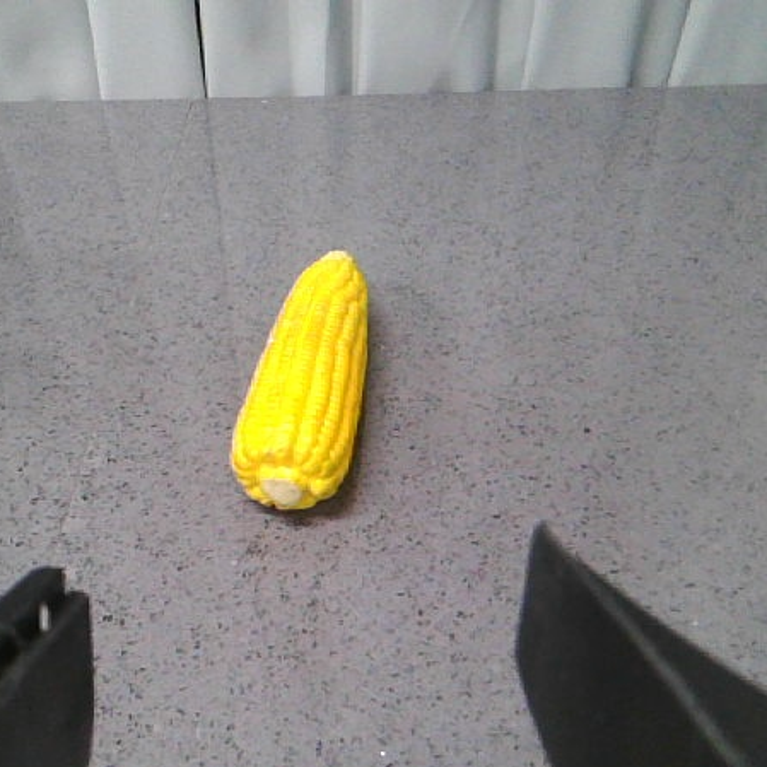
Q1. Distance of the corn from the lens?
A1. 34.1 cm.

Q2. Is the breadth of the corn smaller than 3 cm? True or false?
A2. False.

